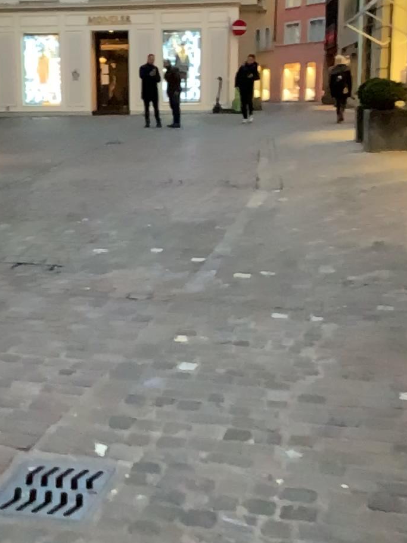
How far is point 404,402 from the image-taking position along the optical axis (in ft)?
11.6

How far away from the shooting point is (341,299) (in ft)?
16.3

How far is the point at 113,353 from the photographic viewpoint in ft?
13.3

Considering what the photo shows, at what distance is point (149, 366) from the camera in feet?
12.8

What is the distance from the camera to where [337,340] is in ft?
14.1

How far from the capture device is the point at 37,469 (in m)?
2.94

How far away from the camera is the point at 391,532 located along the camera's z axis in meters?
2.57

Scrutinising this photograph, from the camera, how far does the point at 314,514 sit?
267 cm
